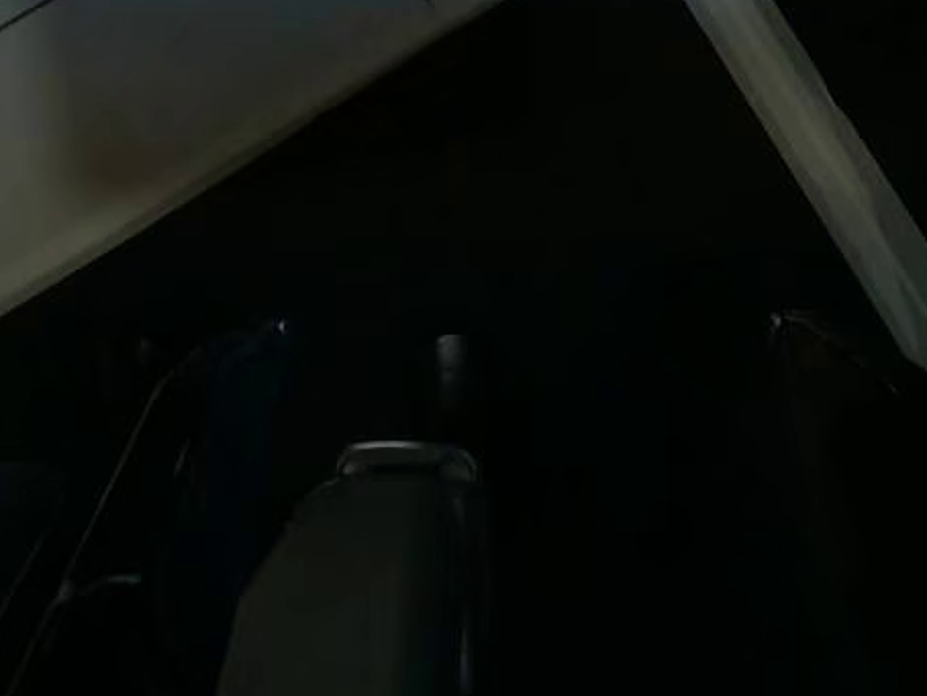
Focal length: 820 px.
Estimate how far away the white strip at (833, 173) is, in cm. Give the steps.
True size ≈ 6.0 cm
Edges: (804, 192), (868, 152)
Size in the image = √((868 - 804)² + (192 - 152)²) = 75 px
Depth = focal length · true size / size in the image = 820 · 6.0 / 75 = 65.6 cm
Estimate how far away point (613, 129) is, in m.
0.675
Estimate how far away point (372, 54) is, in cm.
68.6
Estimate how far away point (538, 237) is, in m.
0.680
